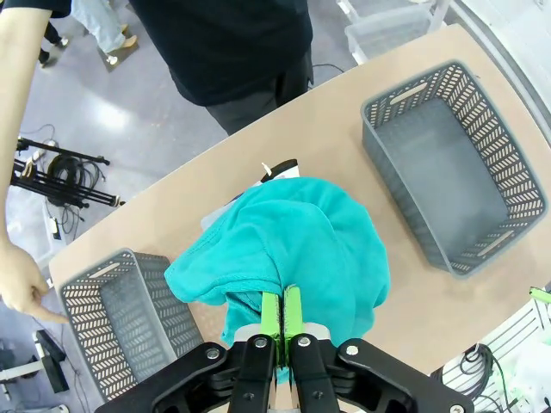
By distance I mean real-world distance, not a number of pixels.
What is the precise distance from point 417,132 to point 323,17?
4.708 feet

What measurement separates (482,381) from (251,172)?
74.6 centimetres

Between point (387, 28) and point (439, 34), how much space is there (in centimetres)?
110.0

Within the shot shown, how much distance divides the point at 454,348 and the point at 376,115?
454 mm

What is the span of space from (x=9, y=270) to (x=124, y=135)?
1.604 metres

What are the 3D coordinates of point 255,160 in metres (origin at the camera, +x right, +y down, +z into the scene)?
(-0.038, -0.090, 0.592)

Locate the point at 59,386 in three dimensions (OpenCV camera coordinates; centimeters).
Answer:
(-145.4, 121.3, 148.1)

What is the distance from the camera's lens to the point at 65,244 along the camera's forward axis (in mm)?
1658

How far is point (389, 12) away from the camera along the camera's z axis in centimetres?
136.3

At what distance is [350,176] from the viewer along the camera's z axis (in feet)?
1.821

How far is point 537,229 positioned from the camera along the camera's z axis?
47.0 centimetres

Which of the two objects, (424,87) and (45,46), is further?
(45,46)

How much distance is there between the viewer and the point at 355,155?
559 mm

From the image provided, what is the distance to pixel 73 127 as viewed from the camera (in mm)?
1794

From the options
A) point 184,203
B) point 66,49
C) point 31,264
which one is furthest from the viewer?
point 66,49

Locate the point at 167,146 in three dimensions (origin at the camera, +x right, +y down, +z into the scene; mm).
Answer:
(-588, -333, 1617)

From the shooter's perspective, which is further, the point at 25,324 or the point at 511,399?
the point at 25,324

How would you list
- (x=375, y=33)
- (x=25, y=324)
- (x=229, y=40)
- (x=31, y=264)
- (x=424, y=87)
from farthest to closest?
(x=25, y=324) > (x=375, y=33) > (x=229, y=40) > (x=424, y=87) > (x=31, y=264)

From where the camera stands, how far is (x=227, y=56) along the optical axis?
577 mm

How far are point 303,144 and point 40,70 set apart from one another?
2.837 meters

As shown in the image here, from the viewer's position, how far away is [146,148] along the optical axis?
1640 mm

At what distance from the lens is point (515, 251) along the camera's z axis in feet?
1.562

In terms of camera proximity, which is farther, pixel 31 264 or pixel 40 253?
pixel 40 253
